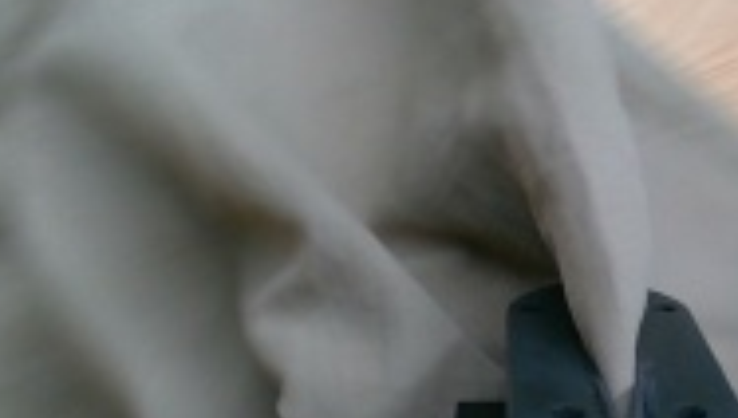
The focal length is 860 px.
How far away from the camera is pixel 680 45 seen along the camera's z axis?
0.29m

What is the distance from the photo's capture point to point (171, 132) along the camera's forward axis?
190mm

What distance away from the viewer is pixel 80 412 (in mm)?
182

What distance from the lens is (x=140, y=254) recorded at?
0.19 metres

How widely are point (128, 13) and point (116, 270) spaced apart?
58 mm

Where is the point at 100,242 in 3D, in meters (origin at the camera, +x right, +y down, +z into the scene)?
(-0.055, 0.008, 0.190)

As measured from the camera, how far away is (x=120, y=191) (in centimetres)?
19.4

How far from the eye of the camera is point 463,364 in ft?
0.49

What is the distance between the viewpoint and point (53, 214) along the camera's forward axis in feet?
0.63

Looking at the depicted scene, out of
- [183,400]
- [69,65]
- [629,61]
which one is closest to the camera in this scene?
[183,400]

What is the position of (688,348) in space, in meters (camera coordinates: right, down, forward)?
(0.036, 0.016, 0.092)

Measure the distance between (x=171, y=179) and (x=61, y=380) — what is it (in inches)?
1.86

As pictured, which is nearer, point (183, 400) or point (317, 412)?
point (317, 412)

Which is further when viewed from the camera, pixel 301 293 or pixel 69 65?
pixel 69 65

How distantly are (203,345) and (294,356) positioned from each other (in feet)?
0.11

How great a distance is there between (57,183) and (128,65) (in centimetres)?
2.9

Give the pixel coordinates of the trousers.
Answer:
(266, 132)

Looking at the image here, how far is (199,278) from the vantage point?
187 mm
